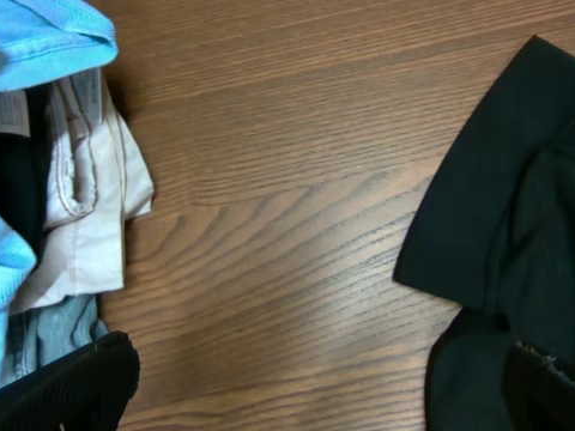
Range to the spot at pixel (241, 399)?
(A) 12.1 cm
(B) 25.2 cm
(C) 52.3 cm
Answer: (B)
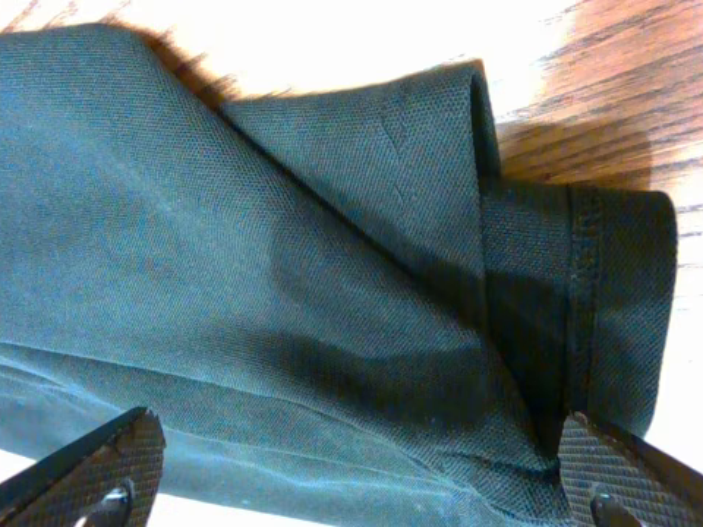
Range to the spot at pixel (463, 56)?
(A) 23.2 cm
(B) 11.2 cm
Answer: (B)
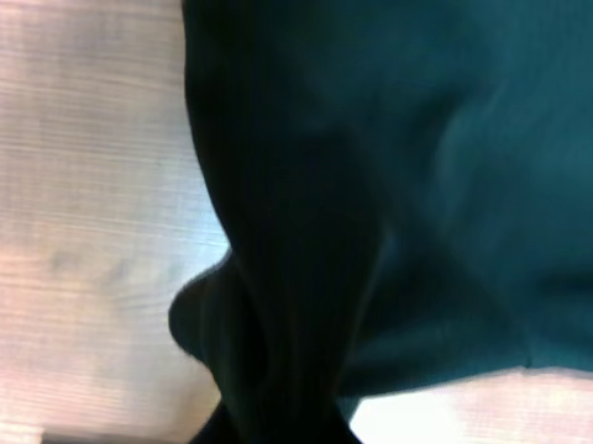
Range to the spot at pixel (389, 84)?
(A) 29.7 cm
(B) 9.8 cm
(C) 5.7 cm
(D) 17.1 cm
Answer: (D)
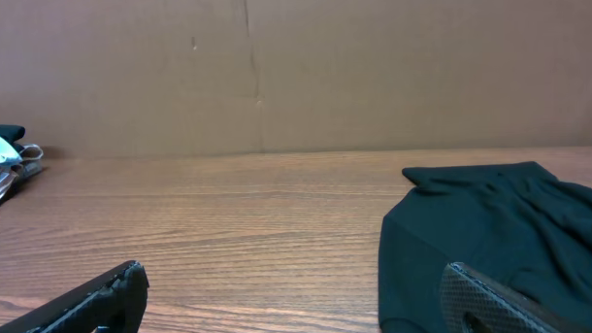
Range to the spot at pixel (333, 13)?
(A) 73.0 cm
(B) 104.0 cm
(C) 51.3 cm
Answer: (C)
